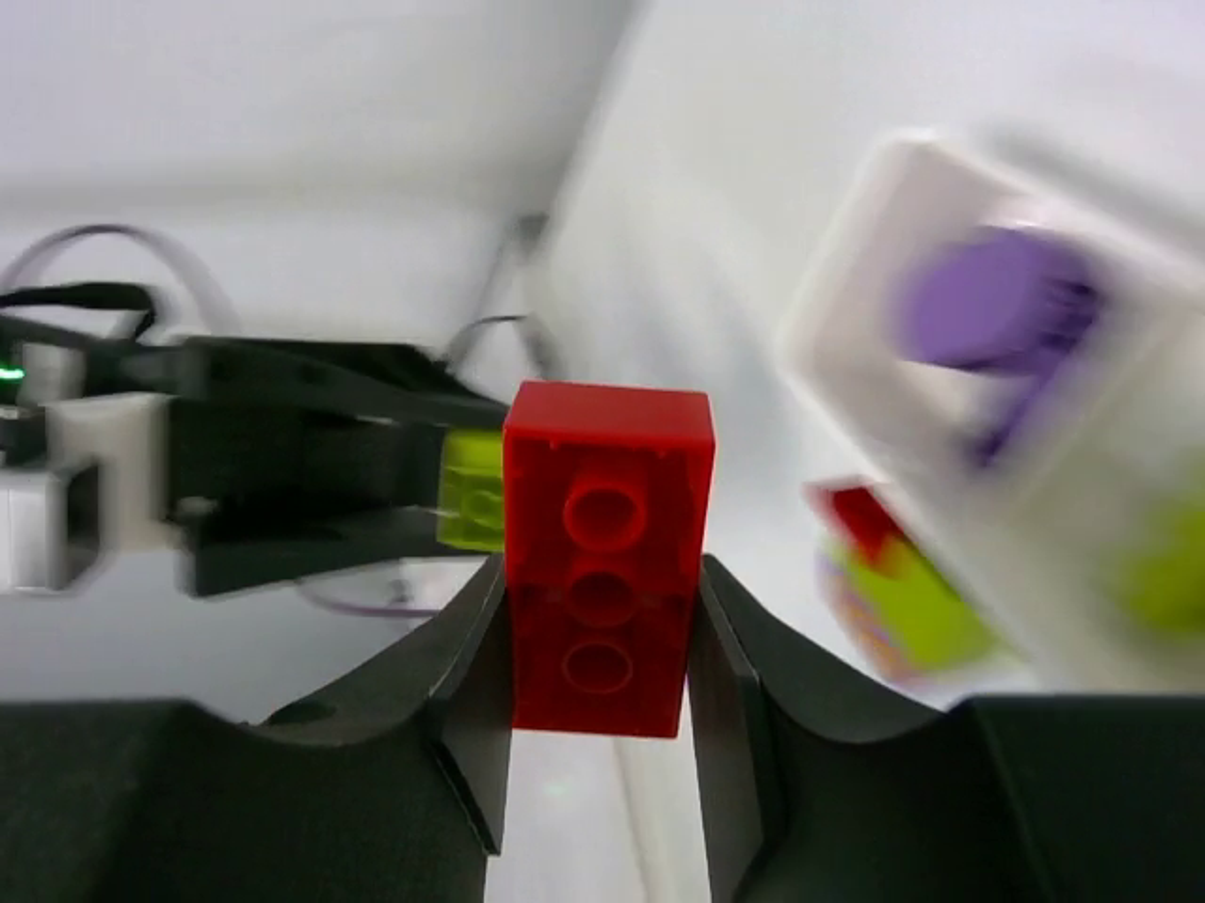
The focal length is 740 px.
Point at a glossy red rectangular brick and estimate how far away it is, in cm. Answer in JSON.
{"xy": [605, 461], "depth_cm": 11.1}
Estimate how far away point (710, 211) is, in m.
0.465
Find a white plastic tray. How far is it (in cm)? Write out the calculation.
Position in the image: (1027, 535)
Edges: (992, 160), (992, 619)
Apparent size = 619 - 160 = 459 px
Physical size ≈ 13.9 cm
Depth = focal length × physical size / apparent size = 740 × 13.9 / 459 = 22.4 cm
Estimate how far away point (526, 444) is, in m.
0.111
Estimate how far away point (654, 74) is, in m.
0.551
